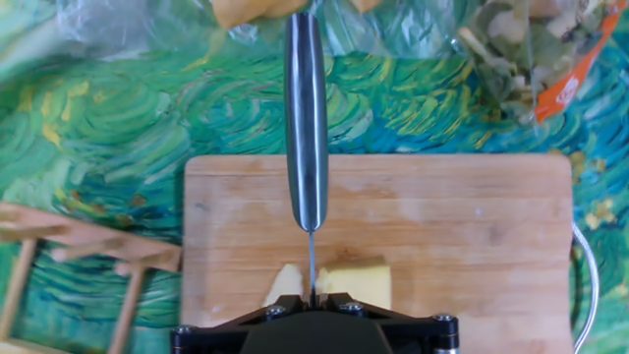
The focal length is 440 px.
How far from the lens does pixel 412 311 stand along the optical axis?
0.386 metres

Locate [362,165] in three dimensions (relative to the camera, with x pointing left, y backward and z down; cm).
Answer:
(-3.8, -38.9, -1.6)

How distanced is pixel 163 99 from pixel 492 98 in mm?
295

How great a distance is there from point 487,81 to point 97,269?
1.226ft

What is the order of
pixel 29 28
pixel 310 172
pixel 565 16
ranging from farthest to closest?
pixel 29 28
pixel 565 16
pixel 310 172

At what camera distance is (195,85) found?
1.294 ft

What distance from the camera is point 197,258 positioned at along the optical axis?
0.380 meters

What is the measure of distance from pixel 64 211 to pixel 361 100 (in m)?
0.279

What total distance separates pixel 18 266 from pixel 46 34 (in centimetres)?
19.9

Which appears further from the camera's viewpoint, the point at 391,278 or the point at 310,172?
the point at 391,278

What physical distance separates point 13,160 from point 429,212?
0.367 m

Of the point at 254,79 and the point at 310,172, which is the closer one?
the point at 310,172

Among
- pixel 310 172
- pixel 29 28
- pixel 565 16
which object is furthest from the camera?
pixel 29 28

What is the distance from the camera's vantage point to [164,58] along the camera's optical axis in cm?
39.2

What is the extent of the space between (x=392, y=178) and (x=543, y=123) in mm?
149

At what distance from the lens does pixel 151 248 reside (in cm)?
37.7

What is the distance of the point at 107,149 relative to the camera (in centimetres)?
39.1

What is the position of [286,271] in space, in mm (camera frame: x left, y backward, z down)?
(28, -382, 76)

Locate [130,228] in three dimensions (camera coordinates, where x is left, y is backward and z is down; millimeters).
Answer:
(165, -389, 40)

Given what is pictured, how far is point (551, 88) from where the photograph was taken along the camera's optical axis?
355mm

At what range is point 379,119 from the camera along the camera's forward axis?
40.0cm

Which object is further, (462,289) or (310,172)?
(462,289)

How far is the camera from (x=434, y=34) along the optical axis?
39.9cm
